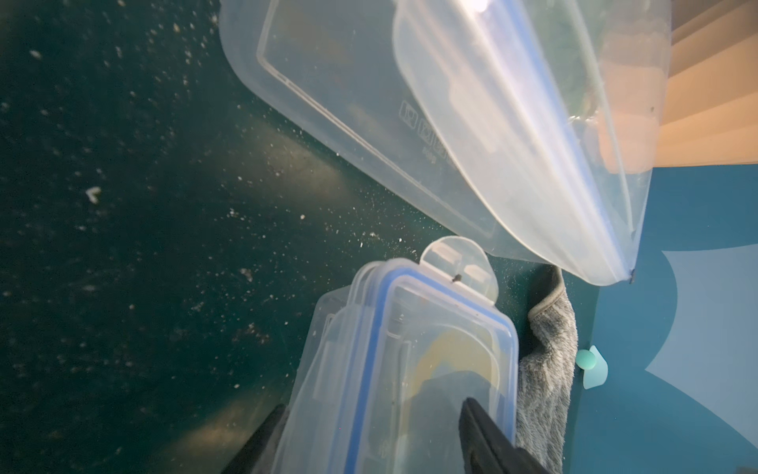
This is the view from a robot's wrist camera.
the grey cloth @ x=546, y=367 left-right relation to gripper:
Right.
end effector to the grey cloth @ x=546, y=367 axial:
120 millimetres.
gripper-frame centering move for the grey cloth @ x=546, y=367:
Right 166 millimetres / down 115 millimetres.
